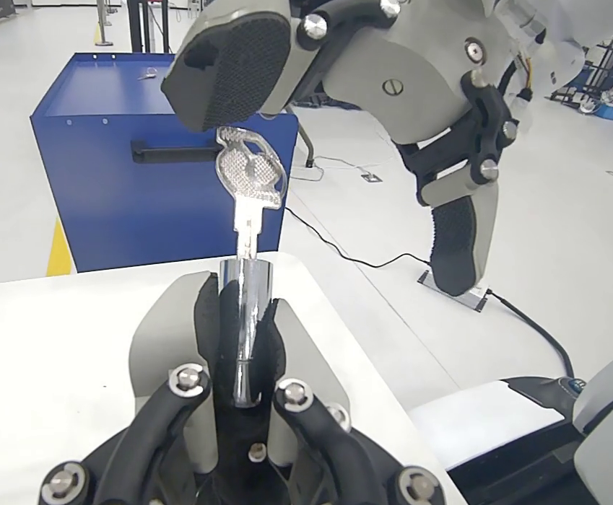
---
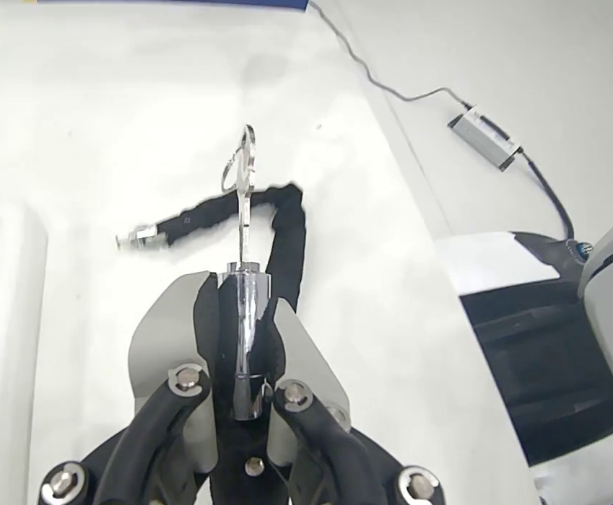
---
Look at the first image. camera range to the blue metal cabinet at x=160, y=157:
52 cm
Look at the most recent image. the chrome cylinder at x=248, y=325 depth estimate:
12 cm
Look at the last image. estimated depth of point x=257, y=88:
42 cm
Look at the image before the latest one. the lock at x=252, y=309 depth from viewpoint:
12 cm
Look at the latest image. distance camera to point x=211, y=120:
38 cm
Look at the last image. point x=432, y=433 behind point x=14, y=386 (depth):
10 cm
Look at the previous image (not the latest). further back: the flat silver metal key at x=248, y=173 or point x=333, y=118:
Point x=333, y=118
